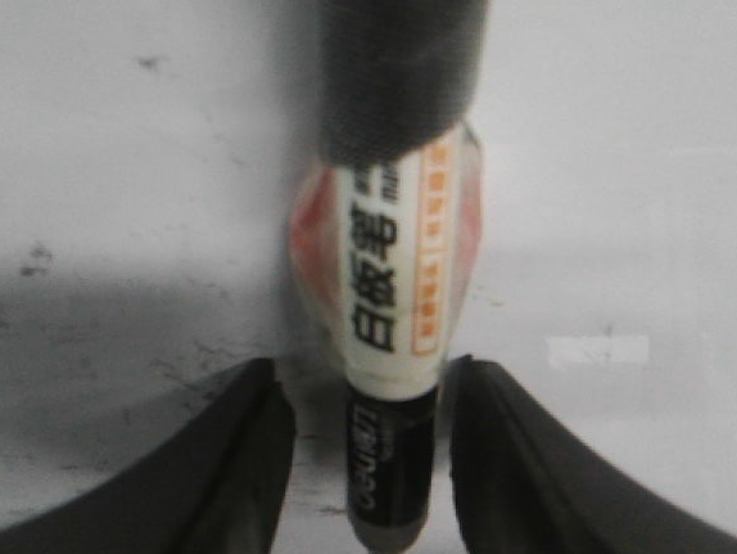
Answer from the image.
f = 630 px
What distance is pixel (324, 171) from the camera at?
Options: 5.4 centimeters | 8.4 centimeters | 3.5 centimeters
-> 8.4 centimeters
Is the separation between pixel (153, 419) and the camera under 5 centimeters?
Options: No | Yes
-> No
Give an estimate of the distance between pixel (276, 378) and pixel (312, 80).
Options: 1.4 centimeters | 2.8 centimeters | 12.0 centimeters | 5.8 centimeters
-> 5.8 centimeters
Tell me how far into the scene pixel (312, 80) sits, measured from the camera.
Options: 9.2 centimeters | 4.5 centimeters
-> 9.2 centimeters
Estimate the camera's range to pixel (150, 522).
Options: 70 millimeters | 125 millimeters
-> 70 millimeters
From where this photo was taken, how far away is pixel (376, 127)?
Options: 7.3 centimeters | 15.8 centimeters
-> 7.3 centimeters
